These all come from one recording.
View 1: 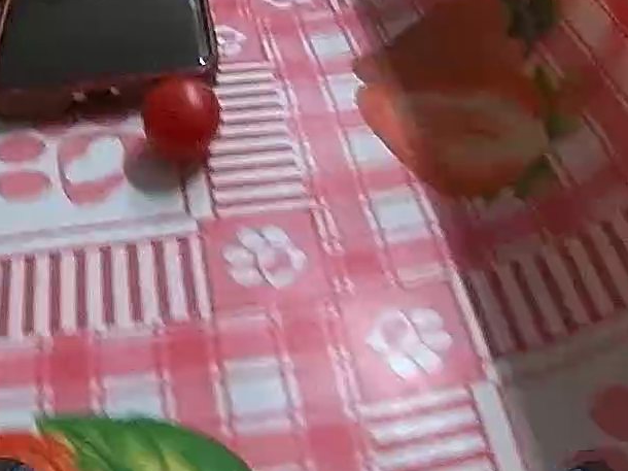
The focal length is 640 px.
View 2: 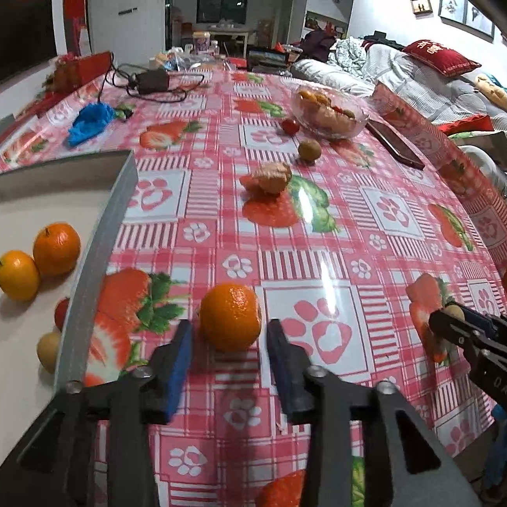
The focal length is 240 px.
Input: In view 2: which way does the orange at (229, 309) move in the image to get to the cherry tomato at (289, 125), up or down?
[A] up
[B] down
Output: A
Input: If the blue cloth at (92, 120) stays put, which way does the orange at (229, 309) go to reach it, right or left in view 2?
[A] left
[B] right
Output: A
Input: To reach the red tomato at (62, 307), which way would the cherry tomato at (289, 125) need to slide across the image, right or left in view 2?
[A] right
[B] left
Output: B
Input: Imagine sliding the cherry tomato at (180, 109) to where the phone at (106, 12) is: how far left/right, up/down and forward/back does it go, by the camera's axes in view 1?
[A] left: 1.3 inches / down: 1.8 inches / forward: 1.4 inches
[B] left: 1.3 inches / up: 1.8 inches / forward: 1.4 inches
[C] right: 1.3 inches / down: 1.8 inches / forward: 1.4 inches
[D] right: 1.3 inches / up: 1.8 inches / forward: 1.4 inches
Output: B
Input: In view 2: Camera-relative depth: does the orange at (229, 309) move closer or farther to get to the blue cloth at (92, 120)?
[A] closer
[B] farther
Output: B
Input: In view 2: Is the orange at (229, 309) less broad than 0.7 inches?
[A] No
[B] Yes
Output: A
